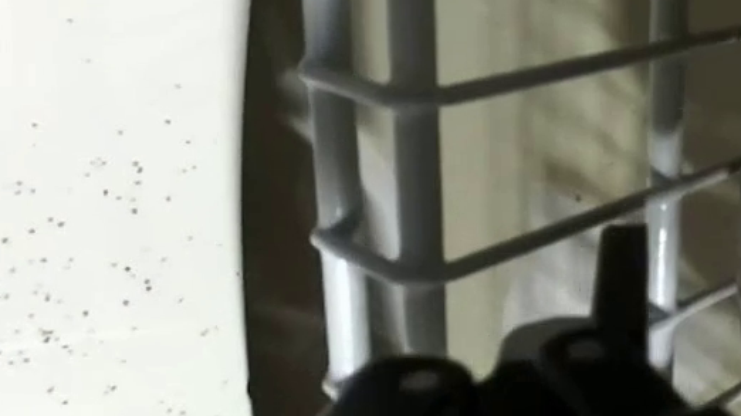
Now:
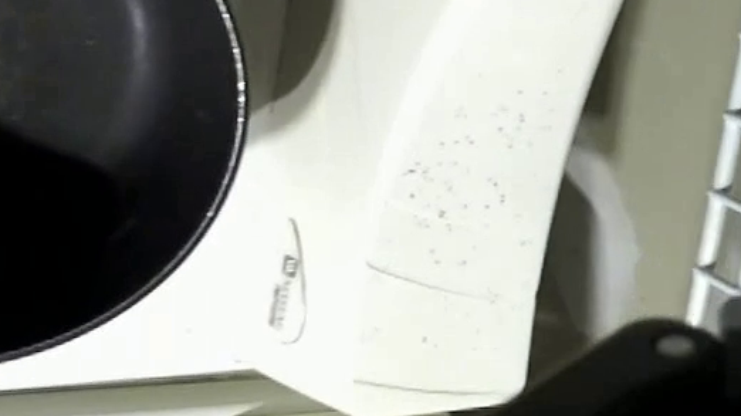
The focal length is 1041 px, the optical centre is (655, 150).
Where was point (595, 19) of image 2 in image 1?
out of view
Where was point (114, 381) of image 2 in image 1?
out of view
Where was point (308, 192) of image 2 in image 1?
out of view
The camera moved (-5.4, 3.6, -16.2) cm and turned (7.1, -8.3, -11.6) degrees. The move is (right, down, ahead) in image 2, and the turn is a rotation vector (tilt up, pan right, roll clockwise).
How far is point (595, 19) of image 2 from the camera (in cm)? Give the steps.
In image 1: out of view, so can't triangulate
Depth ≈ 52.1 cm
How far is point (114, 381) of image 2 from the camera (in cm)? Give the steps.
In image 1: out of view, so can't triangulate
Depth ≈ 51.5 cm
